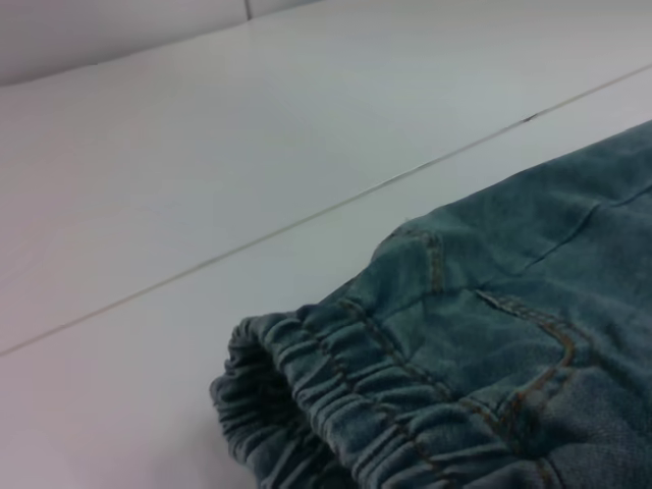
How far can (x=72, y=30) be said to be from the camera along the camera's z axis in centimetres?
81.2

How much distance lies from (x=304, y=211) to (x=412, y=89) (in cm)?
24.0

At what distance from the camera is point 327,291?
1.093ft

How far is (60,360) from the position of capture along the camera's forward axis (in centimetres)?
30.9

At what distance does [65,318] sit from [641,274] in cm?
29.5

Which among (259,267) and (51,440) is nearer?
(51,440)

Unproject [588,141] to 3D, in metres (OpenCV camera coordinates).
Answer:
(0.193, -0.077, 0.450)

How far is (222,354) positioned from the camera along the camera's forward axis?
30.0 cm

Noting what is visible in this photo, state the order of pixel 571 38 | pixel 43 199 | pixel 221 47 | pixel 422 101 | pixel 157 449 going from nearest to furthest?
pixel 157 449, pixel 43 199, pixel 422 101, pixel 571 38, pixel 221 47

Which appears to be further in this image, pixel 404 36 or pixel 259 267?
pixel 404 36

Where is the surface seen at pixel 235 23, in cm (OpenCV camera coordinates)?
(-12.4, -33.3, 93.0)

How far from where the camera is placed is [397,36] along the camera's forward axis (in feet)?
2.492

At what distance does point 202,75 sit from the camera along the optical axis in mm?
715

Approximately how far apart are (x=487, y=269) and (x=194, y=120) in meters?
0.365

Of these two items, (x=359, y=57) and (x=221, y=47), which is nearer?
(x=359, y=57)

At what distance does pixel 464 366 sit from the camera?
254mm

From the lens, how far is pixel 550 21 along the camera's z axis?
728 millimetres

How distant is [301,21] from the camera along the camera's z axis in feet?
2.933

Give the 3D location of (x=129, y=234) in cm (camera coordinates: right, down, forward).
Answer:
(-12.4, -0.8, 40.9)

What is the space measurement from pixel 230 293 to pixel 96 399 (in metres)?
0.089

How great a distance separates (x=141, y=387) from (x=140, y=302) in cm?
6.9

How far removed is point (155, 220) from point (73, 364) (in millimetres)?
139

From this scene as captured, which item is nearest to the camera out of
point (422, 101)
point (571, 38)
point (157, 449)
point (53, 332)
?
point (157, 449)
